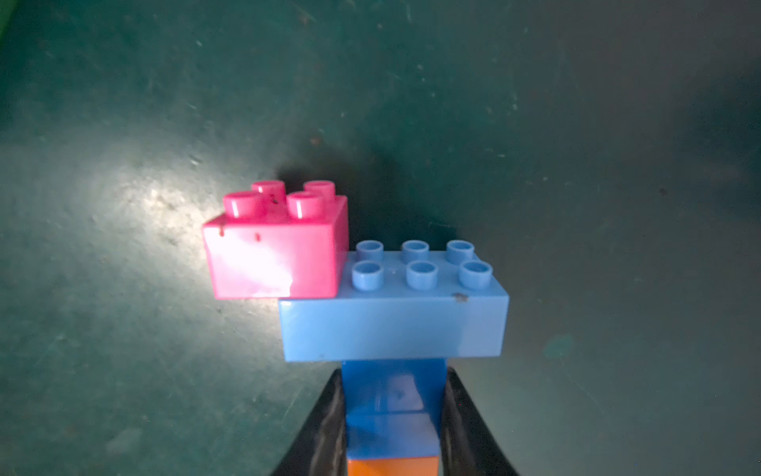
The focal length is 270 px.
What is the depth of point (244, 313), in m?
0.11
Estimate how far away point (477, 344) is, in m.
0.07
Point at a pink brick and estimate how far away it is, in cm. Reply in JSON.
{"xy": [276, 242], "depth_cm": 6.6}
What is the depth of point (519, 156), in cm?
10.0
